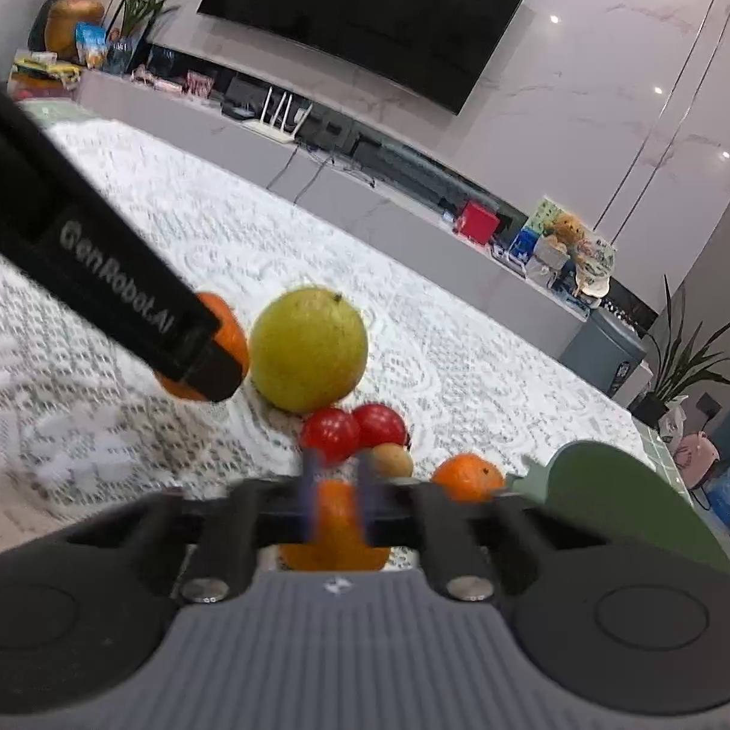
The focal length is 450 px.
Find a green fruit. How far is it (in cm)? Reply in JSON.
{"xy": [307, 345], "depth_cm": 21.7}
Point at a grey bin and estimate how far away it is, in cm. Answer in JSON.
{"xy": [605, 350], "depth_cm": 128.9}
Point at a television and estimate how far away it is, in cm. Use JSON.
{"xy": [421, 16], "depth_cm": 131.8}
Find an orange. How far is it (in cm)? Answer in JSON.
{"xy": [337, 532], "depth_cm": 12.4}
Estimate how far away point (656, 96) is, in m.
1.249
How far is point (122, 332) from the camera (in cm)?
7.4
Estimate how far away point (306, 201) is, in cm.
157.2
